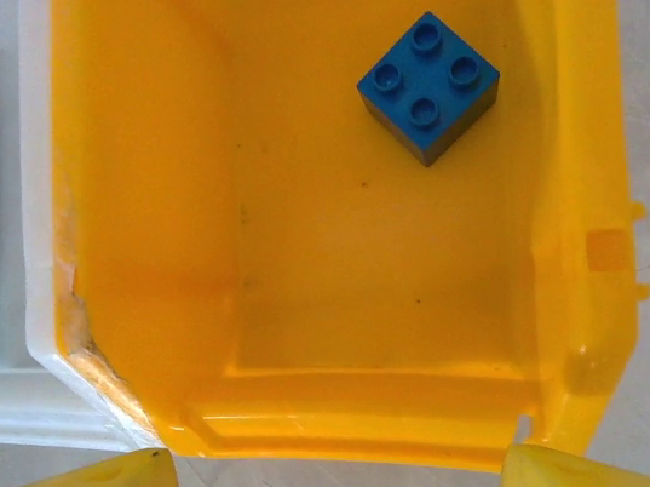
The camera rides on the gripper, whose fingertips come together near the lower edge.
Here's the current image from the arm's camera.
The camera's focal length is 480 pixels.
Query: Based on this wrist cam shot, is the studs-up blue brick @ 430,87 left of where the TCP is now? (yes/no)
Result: no
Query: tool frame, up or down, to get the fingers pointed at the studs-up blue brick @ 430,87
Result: Up.
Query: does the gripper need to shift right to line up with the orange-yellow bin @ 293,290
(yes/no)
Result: no
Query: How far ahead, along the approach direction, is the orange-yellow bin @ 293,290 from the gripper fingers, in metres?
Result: 0.088 metres.
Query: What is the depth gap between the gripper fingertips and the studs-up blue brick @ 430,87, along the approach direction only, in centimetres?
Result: Approx. 8.9 centimetres.
